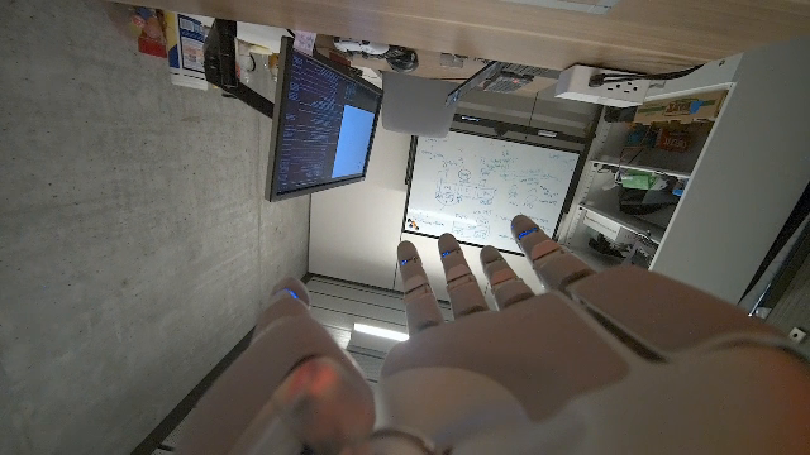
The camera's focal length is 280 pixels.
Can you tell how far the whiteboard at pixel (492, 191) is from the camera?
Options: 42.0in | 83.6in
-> 83.6in
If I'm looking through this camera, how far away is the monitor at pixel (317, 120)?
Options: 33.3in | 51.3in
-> 33.3in
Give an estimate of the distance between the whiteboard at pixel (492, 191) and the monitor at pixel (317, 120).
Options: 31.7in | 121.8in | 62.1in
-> 62.1in
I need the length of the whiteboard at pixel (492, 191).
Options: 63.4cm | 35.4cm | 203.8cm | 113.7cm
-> 113.7cm
